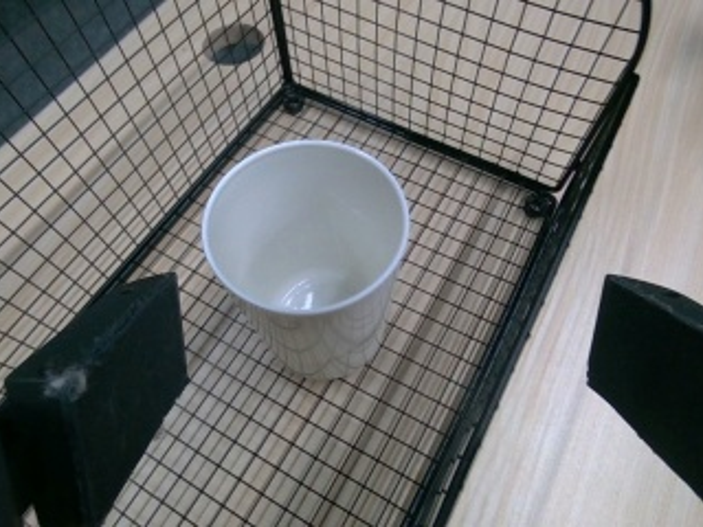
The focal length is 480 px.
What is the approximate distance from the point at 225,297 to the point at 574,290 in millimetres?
200

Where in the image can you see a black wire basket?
[550,187]

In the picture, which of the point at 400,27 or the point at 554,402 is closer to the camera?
the point at 554,402

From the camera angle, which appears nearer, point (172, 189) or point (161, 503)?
point (161, 503)

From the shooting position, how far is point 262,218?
20.9 centimetres

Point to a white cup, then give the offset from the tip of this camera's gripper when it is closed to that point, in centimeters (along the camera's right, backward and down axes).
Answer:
(310, 258), offset (-3.0, -14.8, -1.1)

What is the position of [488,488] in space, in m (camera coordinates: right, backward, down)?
(0.065, -0.228, 0.108)

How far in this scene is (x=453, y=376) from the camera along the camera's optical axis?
0.25 m

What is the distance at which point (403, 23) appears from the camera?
386mm

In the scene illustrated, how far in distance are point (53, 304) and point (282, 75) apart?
0.21 meters

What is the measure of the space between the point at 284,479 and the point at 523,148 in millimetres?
253

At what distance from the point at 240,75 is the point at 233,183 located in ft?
0.71

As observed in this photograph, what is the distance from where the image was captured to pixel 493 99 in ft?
1.13

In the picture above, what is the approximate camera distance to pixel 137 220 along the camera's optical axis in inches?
11.74

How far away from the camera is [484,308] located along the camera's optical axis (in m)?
0.27

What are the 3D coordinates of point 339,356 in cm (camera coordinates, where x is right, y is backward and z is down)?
(-0.5, -19.7, 3.9)

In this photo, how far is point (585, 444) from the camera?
0.24 m

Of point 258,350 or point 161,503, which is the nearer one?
point 161,503

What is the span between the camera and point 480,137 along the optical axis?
1.070 ft
